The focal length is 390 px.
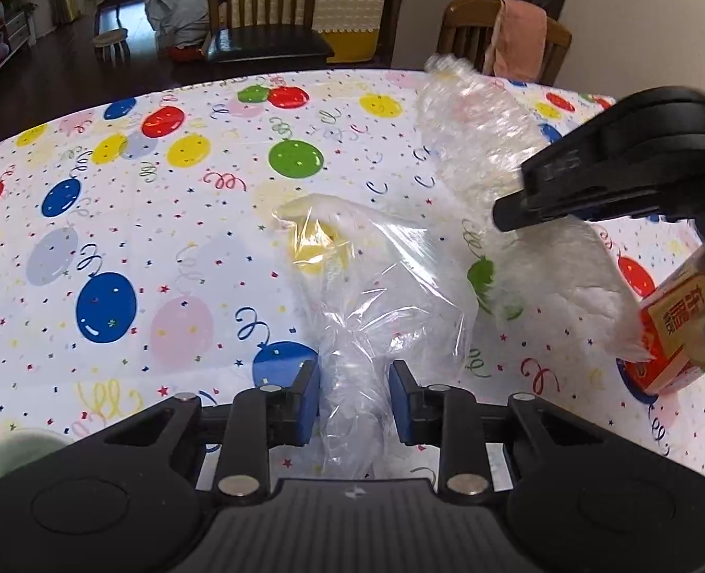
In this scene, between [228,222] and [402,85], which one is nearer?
[228,222]

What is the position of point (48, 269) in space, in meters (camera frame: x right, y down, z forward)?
(-0.202, -0.009, 0.201)

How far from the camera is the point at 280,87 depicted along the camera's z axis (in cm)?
34.7

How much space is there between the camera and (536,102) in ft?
1.35

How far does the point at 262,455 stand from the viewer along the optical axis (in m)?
0.07

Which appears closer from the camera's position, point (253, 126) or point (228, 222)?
point (228, 222)

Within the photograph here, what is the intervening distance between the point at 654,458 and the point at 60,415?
0.23 meters

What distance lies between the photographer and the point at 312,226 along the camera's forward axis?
21.9 cm

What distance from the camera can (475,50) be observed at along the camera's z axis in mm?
800

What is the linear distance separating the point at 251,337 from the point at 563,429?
15.7 cm

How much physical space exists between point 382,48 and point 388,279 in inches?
72.72

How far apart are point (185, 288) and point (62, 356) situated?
86mm

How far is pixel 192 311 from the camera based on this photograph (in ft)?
0.66

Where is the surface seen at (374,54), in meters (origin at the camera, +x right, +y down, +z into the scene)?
(0.105, -1.101, 1.618)

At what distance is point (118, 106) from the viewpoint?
313 millimetres

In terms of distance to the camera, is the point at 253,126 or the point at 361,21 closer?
the point at 253,126

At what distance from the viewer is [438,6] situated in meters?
1.54

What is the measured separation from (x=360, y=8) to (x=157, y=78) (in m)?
1.17

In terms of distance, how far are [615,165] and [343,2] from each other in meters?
1.67

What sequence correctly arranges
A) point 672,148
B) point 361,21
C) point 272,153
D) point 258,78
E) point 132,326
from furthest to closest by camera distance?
point 361,21 > point 258,78 > point 272,153 > point 132,326 > point 672,148

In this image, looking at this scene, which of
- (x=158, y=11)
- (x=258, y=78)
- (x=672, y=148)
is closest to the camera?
(x=672, y=148)

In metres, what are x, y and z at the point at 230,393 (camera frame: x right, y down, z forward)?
(-0.059, 0.052, 0.178)

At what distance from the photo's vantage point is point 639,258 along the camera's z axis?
0.27 meters
